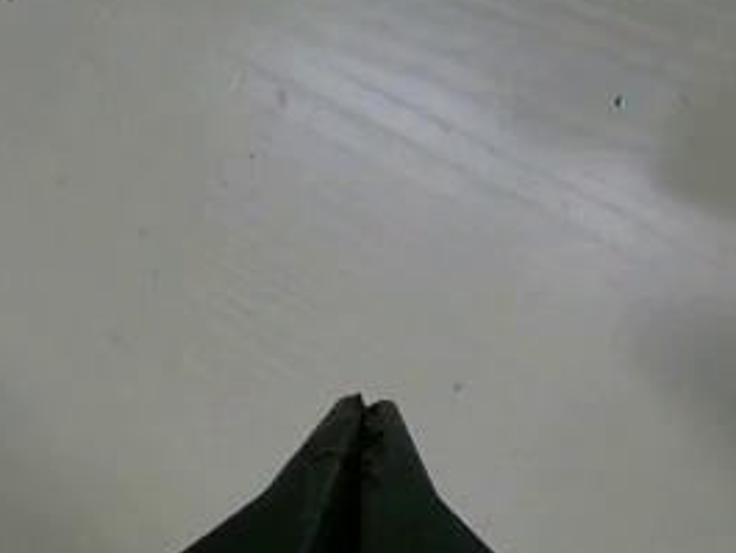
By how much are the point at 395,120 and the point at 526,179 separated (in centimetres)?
2.7

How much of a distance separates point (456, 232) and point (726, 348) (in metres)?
0.052

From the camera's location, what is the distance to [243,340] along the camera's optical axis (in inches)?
9.59

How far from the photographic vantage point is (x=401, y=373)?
0.221 metres

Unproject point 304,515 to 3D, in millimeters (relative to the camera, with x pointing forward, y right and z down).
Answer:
(101, -6, 22)

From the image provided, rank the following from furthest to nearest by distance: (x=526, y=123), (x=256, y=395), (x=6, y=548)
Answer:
(x=6, y=548) → (x=256, y=395) → (x=526, y=123)

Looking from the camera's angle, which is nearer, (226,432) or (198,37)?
(198,37)

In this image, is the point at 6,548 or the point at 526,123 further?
the point at 6,548

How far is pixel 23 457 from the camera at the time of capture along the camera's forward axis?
0.314 meters

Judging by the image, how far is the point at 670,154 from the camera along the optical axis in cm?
17.1

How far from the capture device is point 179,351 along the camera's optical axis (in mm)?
258

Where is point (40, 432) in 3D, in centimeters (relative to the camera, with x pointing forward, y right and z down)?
(30.5, -9.1, 4.3)

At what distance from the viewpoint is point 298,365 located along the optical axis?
0.237 metres

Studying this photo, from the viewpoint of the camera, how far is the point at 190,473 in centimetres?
27.4

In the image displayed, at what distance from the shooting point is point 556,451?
20.7cm

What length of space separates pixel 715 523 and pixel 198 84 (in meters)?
0.130

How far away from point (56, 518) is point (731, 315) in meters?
0.215

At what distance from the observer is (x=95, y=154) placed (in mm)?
247

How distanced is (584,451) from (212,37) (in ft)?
0.352

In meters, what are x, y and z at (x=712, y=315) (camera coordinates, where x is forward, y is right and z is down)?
(0.177, 0.057, 0.006)

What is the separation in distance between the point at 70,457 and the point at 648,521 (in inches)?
6.57

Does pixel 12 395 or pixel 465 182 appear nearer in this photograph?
pixel 465 182

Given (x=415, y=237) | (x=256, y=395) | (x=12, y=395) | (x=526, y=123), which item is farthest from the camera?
(x=12, y=395)
